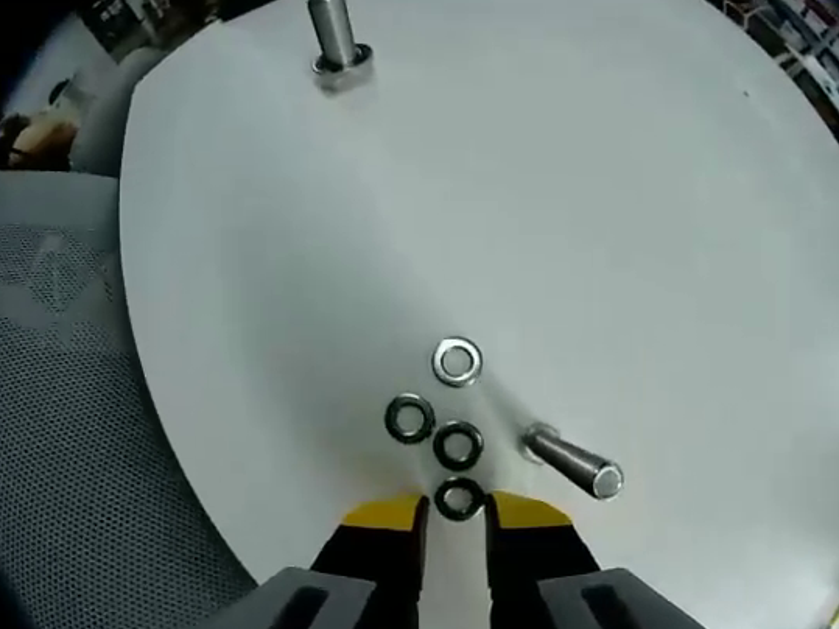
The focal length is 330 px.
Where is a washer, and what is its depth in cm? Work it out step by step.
Pixel: (455, 343)
Edges: (446, 384), (468, 339)
Size in the image = √((468 − 446)² + (384 − 339)²) = 50 px
Real size ≈ 1.9 cm
Distance = focal length × real size ÷ size in the image = 330 × 1.9 ÷ 50 = 12.5 cm
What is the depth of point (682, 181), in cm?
13.7
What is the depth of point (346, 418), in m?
0.125
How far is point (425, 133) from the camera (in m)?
0.138
